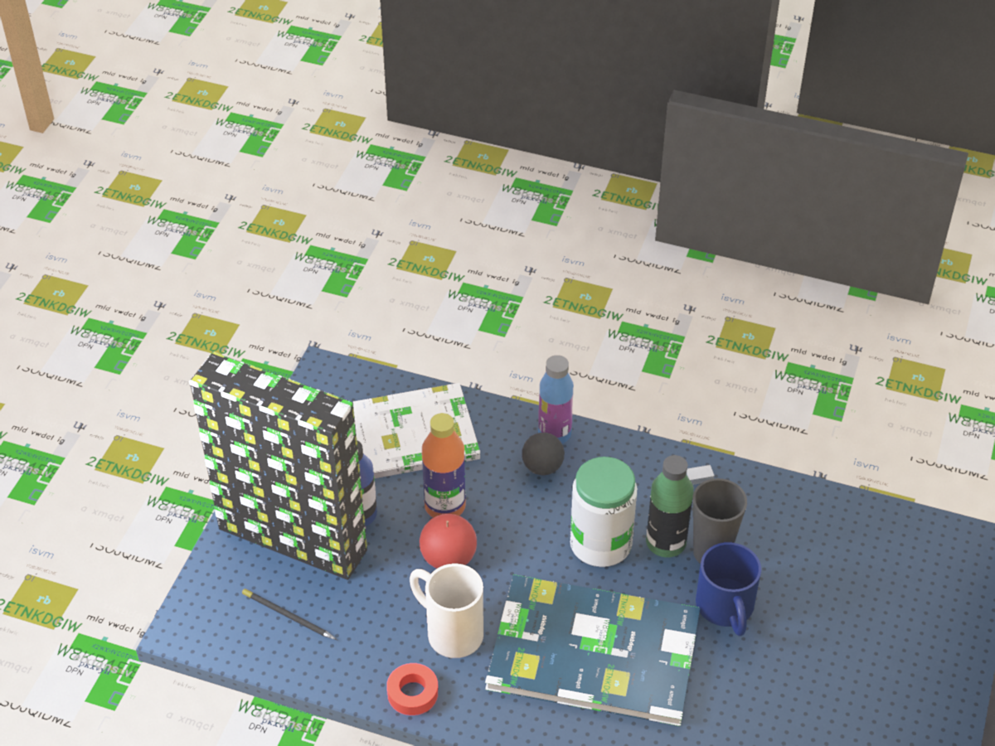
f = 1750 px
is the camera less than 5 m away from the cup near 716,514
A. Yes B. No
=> A.
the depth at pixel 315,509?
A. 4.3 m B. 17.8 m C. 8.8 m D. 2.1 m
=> D.
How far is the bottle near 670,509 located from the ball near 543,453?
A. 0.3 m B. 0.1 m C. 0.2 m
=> C.
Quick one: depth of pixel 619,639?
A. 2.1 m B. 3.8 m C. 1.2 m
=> A.
